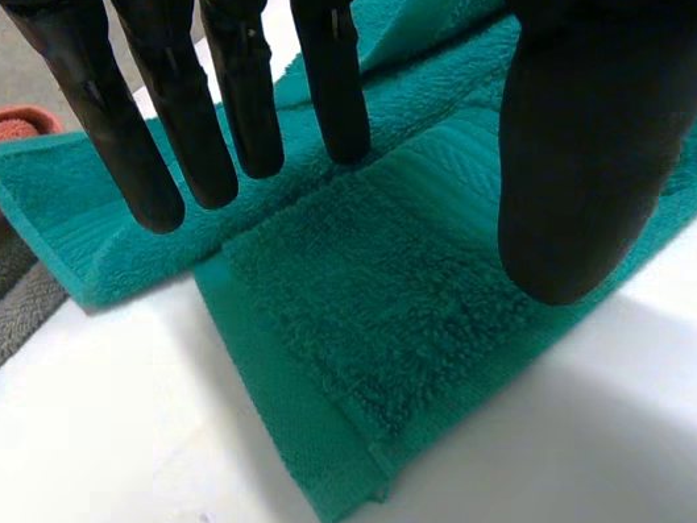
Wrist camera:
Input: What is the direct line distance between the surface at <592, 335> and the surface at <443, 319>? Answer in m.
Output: 0.032
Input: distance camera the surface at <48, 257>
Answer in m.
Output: 0.227
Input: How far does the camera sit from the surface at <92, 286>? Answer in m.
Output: 0.214
